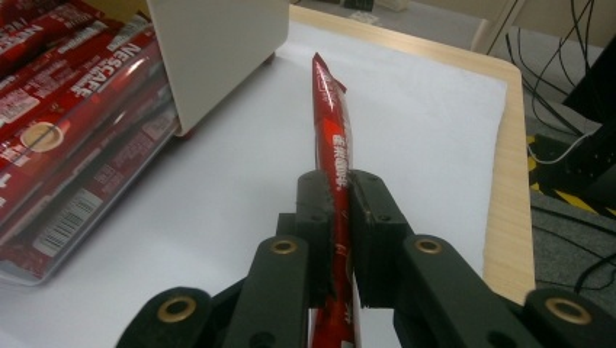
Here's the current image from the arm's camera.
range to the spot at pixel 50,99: 150 mm.
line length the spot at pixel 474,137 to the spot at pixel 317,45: 182 mm.
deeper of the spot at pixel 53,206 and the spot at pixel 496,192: The spot at pixel 496,192.
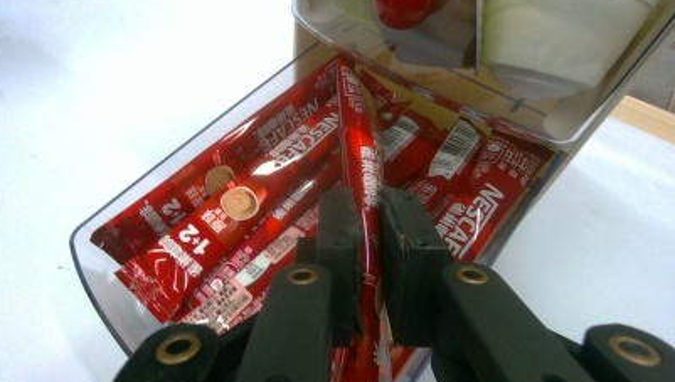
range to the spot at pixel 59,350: 158 mm.
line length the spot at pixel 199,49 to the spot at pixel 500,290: 326 mm.
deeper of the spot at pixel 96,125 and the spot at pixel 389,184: The spot at pixel 96,125.
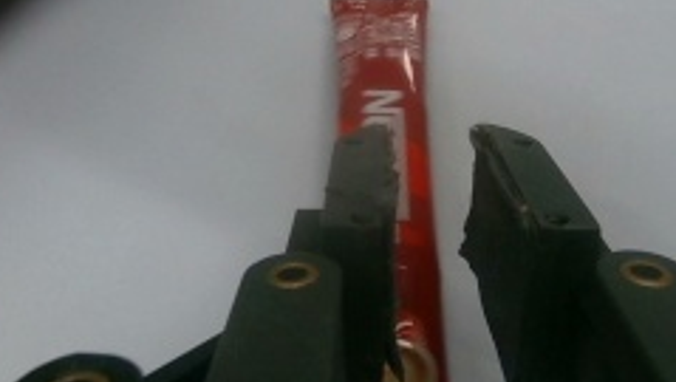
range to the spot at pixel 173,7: 168 mm.
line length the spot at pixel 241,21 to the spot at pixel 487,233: 105 mm.
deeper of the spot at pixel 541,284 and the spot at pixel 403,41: The spot at pixel 403,41.
